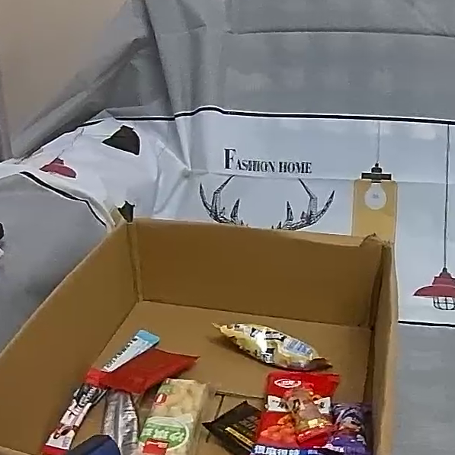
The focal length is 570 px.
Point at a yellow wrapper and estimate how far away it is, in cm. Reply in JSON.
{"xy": [271, 344], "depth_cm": 55.2}
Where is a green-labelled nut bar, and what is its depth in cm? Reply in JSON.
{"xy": [169, 431], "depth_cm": 43.2}
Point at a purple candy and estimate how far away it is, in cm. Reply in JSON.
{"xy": [347, 434], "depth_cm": 41.5}
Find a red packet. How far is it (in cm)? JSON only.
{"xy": [294, 418], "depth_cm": 45.2}
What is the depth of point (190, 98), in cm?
78.0
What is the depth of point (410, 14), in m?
0.736
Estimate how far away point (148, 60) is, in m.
0.796
